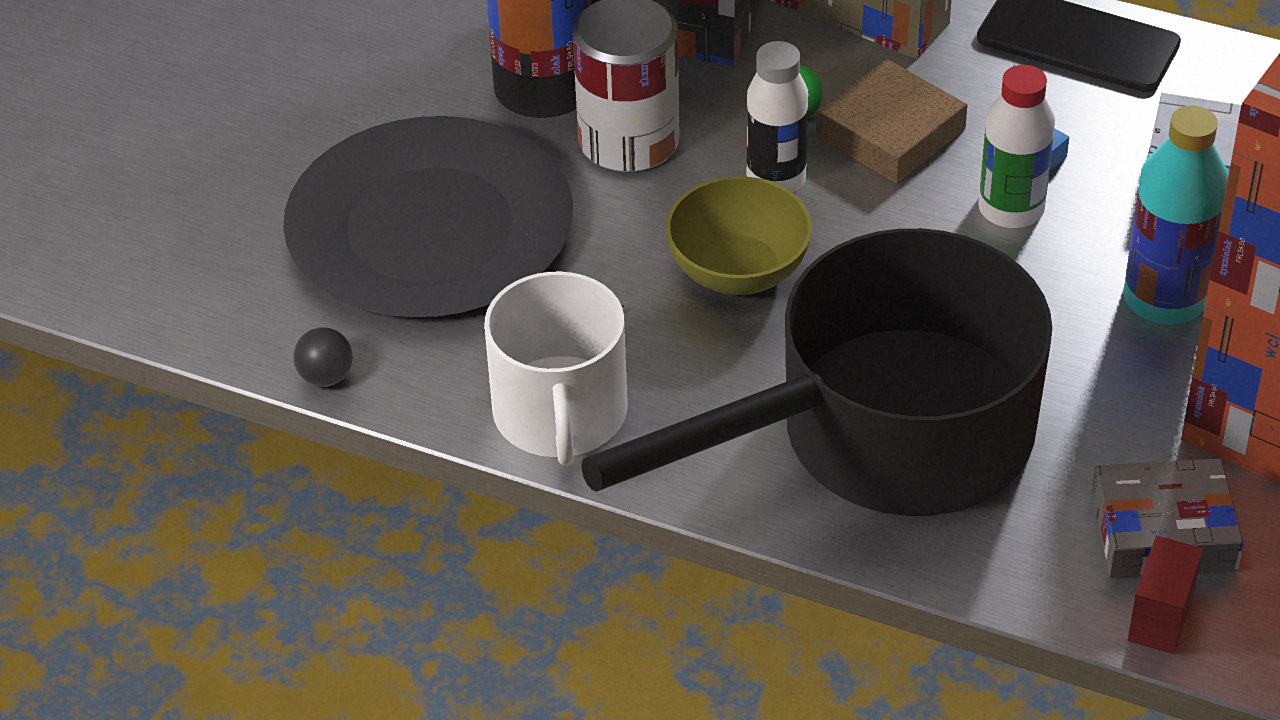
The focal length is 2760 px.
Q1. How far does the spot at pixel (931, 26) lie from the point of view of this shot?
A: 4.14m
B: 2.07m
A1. B

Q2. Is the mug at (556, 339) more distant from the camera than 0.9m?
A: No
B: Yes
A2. B

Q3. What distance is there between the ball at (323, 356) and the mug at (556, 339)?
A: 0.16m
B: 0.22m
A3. A

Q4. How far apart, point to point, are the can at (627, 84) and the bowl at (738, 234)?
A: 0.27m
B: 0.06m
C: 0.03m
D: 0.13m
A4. D

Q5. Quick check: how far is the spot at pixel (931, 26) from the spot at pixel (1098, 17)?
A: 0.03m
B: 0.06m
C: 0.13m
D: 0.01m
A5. C

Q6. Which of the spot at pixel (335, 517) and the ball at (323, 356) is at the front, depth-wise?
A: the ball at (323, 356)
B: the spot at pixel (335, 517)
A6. A

